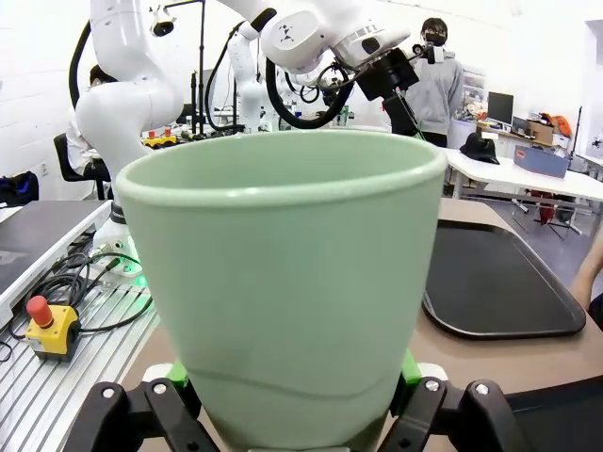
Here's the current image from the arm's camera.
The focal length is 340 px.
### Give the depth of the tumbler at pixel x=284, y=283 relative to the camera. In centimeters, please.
Approximately 6.0 cm.

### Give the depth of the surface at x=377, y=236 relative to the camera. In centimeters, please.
Approximately 6.0 cm.

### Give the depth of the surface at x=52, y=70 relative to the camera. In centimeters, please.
Approximately 217.9 cm.

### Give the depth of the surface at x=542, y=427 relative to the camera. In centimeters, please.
Approximately 22.4 cm.

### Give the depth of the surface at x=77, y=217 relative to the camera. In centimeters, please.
Approximately 78.5 cm.

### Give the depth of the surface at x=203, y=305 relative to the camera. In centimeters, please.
Approximately 6.5 cm.

